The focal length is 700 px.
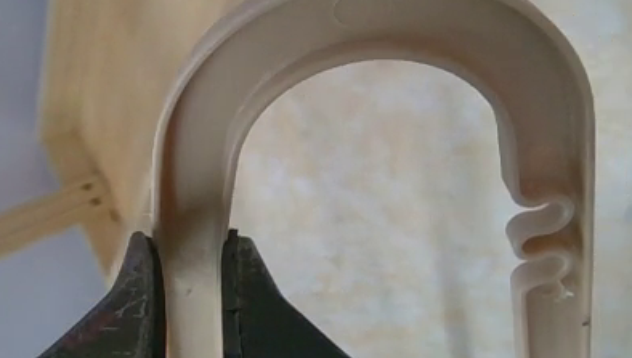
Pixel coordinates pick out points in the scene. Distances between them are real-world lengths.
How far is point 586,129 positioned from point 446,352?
320 millimetres

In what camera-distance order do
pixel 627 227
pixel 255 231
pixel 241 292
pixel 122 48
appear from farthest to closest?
pixel 122 48 → pixel 255 231 → pixel 627 227 → pixel 241 292

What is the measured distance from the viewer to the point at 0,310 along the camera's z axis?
835 millimetres

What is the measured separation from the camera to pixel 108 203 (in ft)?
2.688

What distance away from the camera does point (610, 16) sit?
0.293m

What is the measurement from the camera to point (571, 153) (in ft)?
0.468

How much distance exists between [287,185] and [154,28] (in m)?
0.202

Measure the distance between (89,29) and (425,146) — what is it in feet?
1.494

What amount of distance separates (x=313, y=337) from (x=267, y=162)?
1.460 feet

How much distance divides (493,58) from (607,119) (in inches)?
7.75

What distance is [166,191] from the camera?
0.423 ft

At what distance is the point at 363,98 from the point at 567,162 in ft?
0.936

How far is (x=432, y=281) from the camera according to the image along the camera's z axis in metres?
0.429

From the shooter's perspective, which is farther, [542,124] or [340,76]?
[340,76]

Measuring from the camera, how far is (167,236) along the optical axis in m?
0.131

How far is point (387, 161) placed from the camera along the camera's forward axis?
0.425 metres

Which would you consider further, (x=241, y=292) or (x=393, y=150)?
(x=393, y=150)

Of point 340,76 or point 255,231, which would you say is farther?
point 255,231

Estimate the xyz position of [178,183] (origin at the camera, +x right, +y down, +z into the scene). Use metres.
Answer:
(-0.026, 0.001, 0.129)

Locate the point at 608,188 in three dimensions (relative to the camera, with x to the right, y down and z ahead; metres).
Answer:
(0.126, 0.004, 0.319)

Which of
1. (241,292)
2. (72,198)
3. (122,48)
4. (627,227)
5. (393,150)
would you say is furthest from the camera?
(72,198)

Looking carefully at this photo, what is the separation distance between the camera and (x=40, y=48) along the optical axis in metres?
0.847

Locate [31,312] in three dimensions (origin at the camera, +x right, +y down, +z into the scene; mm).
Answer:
(-366, 172, 859)
